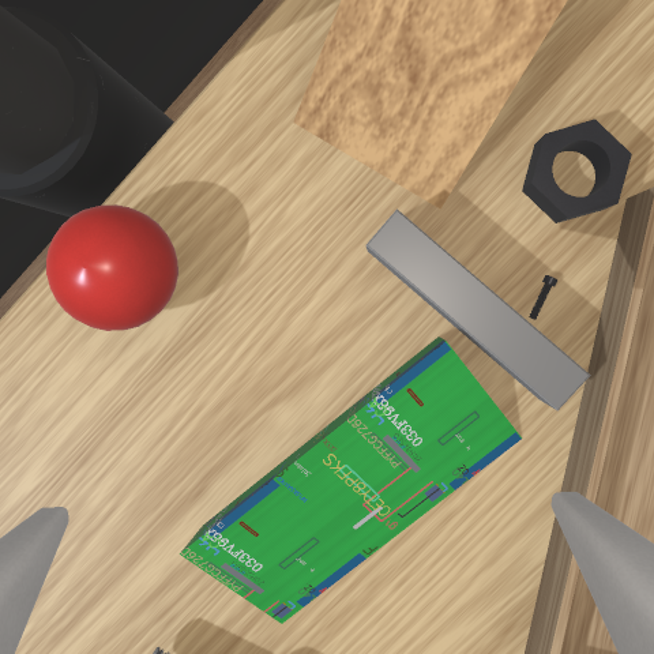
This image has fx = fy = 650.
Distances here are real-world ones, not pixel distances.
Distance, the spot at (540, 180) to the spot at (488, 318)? 67 mm
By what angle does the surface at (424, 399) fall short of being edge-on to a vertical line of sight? 59°
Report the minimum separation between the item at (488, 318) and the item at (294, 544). 9 mm
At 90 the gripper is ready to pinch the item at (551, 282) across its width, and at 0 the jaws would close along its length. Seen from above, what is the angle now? 64°
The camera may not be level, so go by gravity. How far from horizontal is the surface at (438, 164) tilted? 34°
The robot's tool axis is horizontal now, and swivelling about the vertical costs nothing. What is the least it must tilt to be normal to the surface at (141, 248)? 41°
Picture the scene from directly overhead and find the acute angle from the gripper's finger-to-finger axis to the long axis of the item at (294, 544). 38°
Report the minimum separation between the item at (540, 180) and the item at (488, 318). 47 mm
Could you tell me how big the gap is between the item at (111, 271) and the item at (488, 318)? 87 mm
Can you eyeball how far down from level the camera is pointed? 85°
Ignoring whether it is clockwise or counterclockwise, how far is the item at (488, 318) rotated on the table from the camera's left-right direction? 41°
